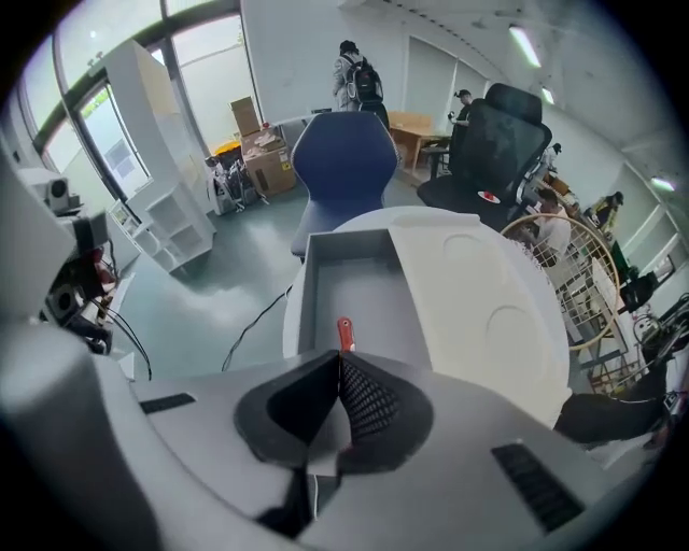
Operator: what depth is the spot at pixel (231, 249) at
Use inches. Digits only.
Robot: 51.9
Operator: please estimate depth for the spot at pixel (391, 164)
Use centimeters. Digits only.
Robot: 58.9
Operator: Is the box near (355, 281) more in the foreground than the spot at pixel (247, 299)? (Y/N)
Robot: Y
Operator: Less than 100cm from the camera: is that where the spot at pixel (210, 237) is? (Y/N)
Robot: N
